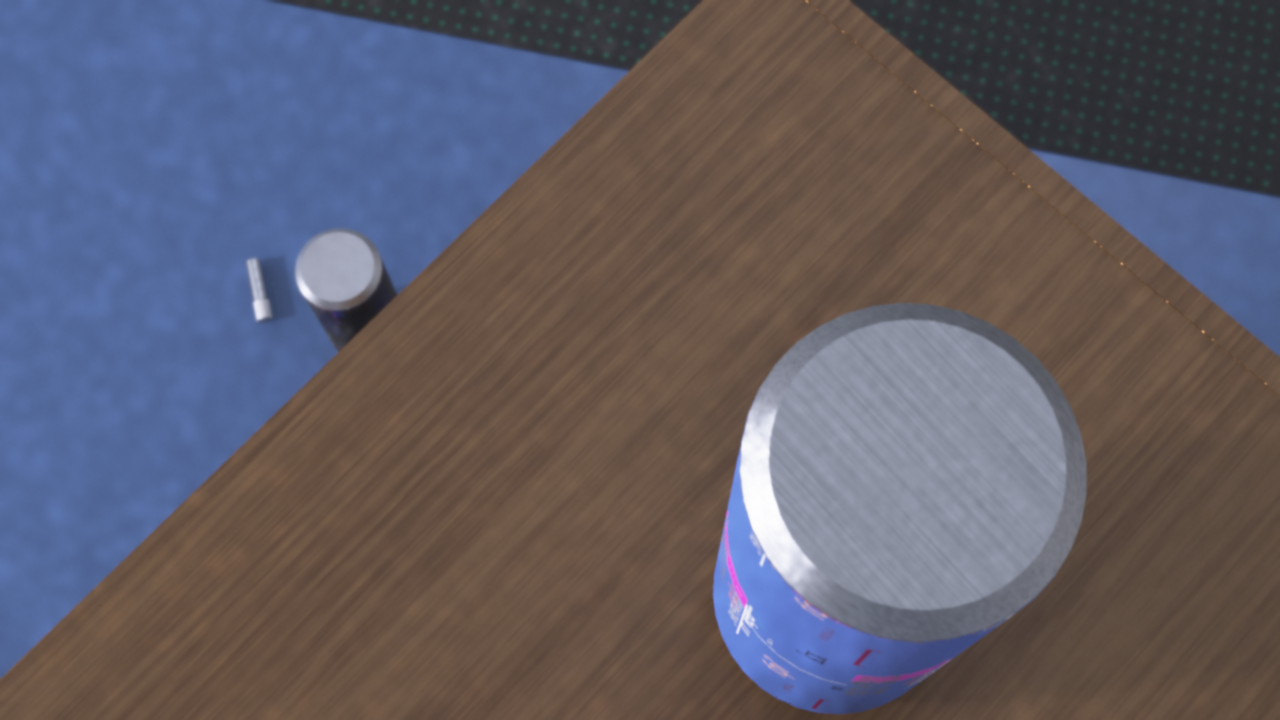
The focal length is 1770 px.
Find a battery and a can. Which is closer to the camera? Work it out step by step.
Battery: at (259, 290), depth: about 120.9 cm
Can: at (892, 504), depth: about 26.6 cm
Comparison: 26.6 < 120.9
Closer to the camera: can
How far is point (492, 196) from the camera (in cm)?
123.8
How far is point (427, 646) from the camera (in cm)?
39.4
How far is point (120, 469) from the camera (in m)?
1.186
